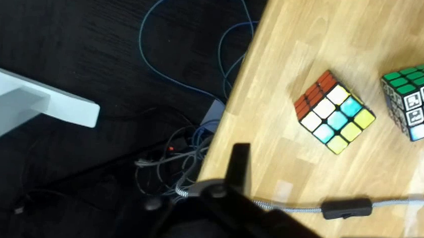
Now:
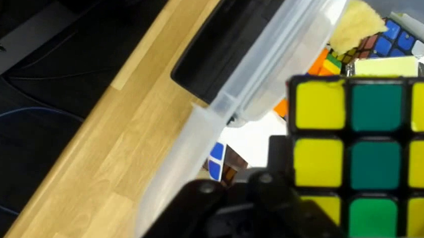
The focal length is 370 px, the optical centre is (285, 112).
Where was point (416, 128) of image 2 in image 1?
out of view
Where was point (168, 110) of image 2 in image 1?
out of view
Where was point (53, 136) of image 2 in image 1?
[210, 14]
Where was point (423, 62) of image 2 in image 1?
out of view
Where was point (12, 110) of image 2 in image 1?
out of view
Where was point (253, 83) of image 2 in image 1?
out of view
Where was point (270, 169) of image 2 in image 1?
on the gripper
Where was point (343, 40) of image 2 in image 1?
out of view
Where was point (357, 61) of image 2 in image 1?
out of view
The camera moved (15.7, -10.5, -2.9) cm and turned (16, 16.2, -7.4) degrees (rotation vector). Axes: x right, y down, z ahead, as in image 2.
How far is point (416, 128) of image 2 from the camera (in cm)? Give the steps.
In image 1: out of view, so can't triangulate
Estimated depth ≈ 12.1 cm
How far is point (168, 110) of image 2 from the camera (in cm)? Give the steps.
In image 1: out of view, so can't triangulate
Estimated depth ≈ 43.2 cm
